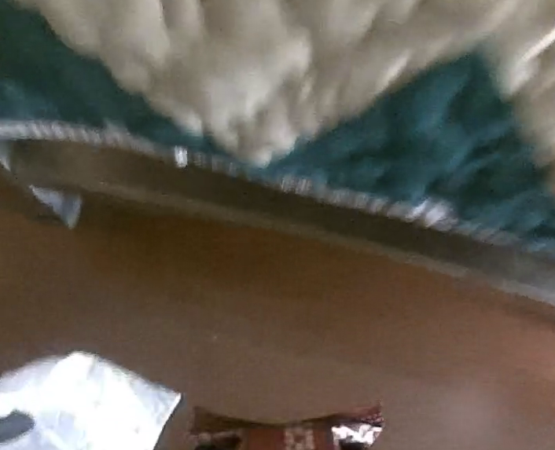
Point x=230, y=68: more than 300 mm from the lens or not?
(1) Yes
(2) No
2

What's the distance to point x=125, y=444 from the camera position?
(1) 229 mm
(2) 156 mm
1

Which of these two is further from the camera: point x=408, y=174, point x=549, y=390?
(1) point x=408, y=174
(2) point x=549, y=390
2

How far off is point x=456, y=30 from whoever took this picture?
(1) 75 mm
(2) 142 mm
2

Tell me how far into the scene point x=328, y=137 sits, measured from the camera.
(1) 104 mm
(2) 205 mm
2

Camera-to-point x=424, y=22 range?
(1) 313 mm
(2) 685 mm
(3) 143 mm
3

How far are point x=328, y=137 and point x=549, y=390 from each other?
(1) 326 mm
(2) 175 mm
1

